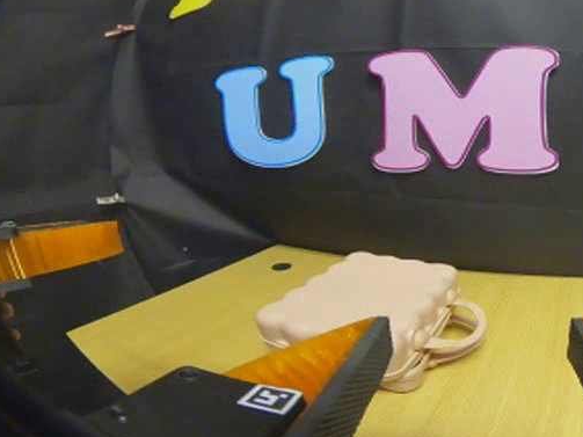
What is the distance between the camera and the handle at column 457, row 329? Report lengths in centimeters. 47.6
Find the distance between the surface at column 189, row 138 and the camera. Report lengths in centimeters. 89.3
What is the distance between the camera and the surface at column 343, row 237? Report lengths in centimeters. 81.2
depth of the surface at column 352, row 306
Report lengths in centimeters. 43.3
